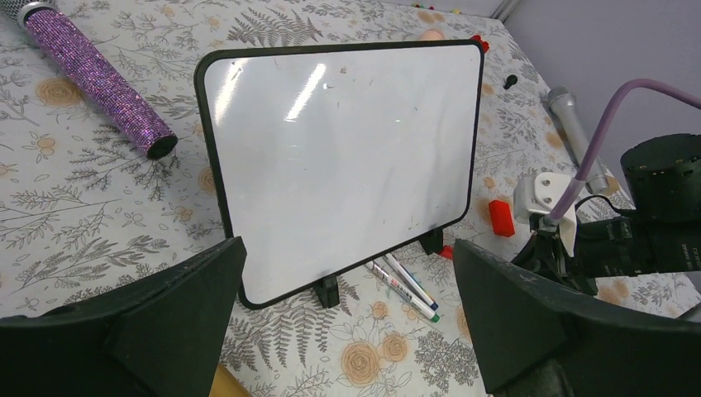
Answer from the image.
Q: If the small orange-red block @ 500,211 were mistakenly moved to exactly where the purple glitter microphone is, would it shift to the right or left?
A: left
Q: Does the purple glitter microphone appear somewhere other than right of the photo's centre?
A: yes
